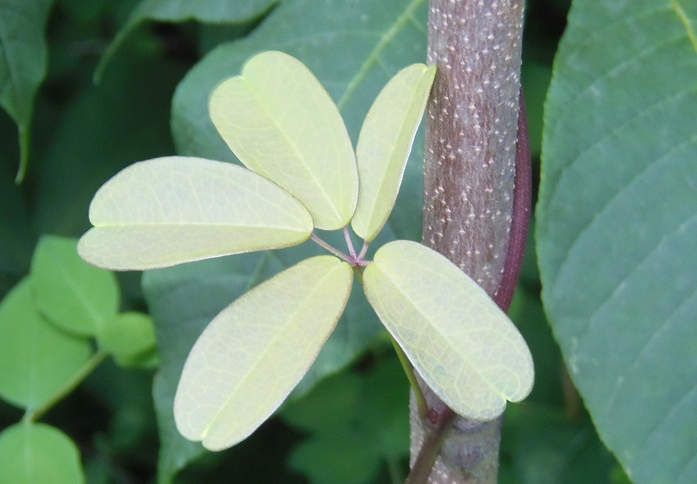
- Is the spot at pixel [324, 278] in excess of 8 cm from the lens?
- yes
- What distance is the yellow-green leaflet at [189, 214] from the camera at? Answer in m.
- Around 0.193 m.
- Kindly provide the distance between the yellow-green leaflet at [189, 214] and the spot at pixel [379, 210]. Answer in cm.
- Roughly 3.8 cm.
